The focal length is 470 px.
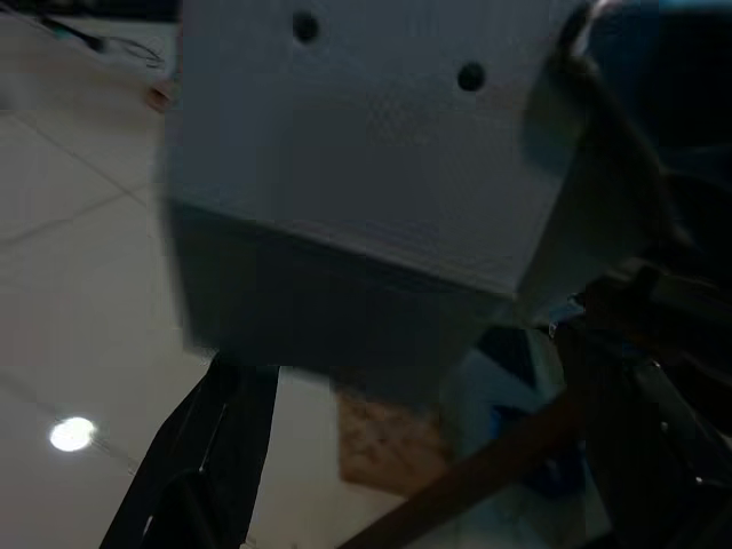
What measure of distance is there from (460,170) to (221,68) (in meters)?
0.037

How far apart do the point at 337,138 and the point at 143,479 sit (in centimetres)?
5.6

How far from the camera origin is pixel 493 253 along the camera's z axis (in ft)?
0.232

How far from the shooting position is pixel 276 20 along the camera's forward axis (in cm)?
6.3

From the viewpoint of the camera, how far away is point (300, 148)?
2.66 inches

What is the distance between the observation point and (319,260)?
2.86 inches

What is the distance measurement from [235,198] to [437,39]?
0.038 metres

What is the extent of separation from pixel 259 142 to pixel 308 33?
0.016m

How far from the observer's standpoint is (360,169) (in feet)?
0.223

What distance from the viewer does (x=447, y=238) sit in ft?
0.231

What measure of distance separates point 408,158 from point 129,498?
62mm

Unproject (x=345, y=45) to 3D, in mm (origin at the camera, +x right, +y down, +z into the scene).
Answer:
(-3, -31, 63)

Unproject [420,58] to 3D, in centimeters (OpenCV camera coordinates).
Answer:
(0.7, -3.1, 6.7)

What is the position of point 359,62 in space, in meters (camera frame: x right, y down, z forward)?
(-0.002, -0.029, 0.064)

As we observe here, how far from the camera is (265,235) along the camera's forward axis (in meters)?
0.071

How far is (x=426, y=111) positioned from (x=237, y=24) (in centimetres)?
2.9

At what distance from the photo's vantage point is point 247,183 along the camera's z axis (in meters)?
0.069

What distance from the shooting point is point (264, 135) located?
0.067 metres
